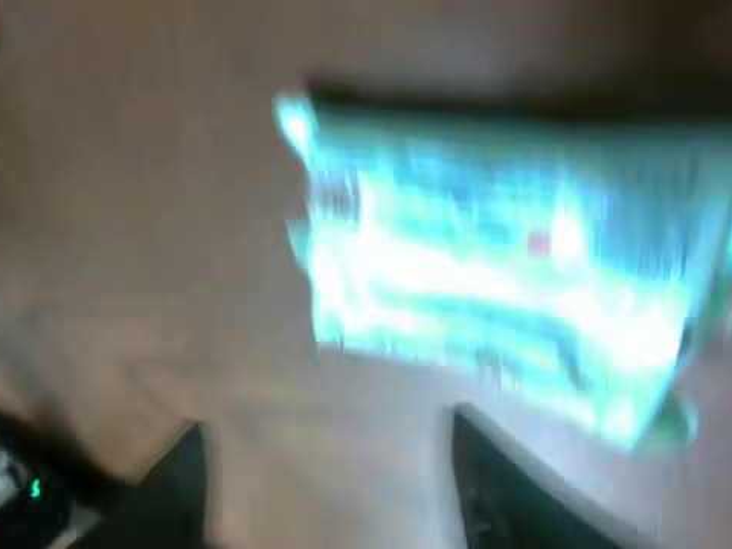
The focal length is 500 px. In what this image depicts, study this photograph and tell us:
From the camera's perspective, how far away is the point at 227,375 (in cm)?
25.6

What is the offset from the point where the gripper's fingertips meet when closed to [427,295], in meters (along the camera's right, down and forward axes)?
(0.030, -0.028, 0.075)

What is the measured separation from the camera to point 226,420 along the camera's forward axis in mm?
278

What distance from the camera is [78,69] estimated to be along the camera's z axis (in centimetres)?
20.2

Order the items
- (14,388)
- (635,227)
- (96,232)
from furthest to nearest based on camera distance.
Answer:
(14,388) → (96,232) → (635,227)

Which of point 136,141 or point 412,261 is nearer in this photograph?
point 412,261

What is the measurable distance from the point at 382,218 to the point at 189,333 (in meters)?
0.144

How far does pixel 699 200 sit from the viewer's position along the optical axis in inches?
4.91

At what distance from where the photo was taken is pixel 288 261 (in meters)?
0.198

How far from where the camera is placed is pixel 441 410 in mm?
198

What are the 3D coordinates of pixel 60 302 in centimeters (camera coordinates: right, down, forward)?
(-20.4, 1.9, 31.0)

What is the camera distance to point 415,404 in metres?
0.203

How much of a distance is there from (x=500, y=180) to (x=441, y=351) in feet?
0.224

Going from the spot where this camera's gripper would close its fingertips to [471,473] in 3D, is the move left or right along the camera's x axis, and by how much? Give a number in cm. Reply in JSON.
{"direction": "right", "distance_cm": 2.6}

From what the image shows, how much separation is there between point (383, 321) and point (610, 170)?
0.088 metres

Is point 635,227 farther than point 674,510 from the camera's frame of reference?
No

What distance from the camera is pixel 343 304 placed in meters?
0.187

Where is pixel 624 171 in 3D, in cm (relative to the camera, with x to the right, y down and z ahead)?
(6.3, -2.5, 12.8)

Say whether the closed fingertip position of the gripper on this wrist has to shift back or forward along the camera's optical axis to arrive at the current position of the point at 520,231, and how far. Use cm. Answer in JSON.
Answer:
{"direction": "forward", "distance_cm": 5.1}

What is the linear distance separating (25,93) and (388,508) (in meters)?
0.272

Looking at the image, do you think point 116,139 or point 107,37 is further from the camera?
point 116,139

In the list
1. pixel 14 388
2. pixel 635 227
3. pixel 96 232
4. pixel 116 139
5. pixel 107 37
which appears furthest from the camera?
pixel 14 388

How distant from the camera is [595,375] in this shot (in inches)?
6.17

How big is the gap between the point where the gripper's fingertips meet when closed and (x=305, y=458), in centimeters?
17.6

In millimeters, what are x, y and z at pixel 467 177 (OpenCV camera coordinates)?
(29, -28, 145)

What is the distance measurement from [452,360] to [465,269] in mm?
42

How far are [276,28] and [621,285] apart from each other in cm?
12.7
